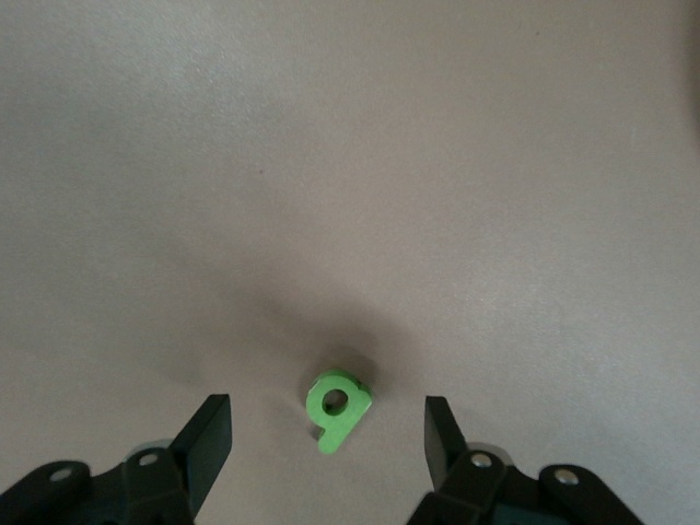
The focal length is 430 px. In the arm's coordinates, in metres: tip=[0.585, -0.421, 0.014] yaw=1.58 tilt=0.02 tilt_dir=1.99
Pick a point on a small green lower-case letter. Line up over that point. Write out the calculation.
Small green lower-case letter: at (336, 420)
Spot straight below the gripper: (328, 415)
Gap right in the image ≈ 0.003 m
Gap up in the image ≈ -0.002 m
Image right, in the arm's axes = (cos(yaw), sin(yaw)) = (cos(1.58), sin(1.58)) = (-0.009, 1.000)
Image up, in the arm's axes = (-sin(yaw), cos(yaw)) = (-1.000, -0.009)
Move = gap right × image right + gap up × image up = 0.003 × (-0.009, 1.000) + (-0.002) × (-1.000, -0.009) = (0.002, 0.003) m
New position = tip + move = (0.585, -0.421) + (0.002, 0.003) = (0.587, -0.418) m
Distance to move = √(0.002² + 0.003²) = 0.004 m
Lined up already (within 0.02 m)? 0.004 < 0.02, so yes
